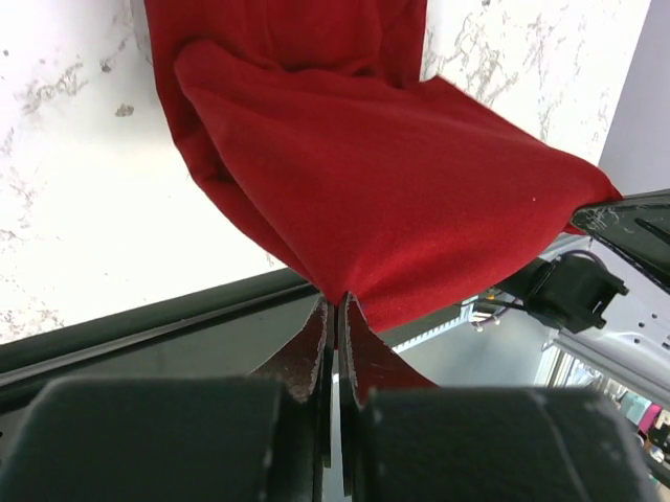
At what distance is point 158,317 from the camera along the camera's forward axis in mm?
316

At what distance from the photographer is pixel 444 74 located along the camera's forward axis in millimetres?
391

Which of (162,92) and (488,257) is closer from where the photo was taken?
(488,257)

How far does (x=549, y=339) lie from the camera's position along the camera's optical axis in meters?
0.829

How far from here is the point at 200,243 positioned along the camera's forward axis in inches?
12.29

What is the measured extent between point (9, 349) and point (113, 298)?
0.067 metres

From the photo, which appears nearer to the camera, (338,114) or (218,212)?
(338,114)

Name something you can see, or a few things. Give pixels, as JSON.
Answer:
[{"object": "red cloth", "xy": [398, 178]}]

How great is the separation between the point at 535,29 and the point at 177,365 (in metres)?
0.496

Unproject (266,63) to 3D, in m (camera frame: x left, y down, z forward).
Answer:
(0.048, -0.123, 0.265)

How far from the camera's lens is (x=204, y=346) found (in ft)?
1.143

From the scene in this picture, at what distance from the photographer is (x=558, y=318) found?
0.477 metres

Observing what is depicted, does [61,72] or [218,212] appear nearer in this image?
[61,72]

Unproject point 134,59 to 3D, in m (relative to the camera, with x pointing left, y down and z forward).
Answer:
(0.123, -0.115, 0.241)

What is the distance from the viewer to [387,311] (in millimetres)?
165

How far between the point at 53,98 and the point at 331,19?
183 mm

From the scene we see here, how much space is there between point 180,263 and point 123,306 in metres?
0.051

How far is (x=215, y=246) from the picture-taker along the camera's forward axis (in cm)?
32.0
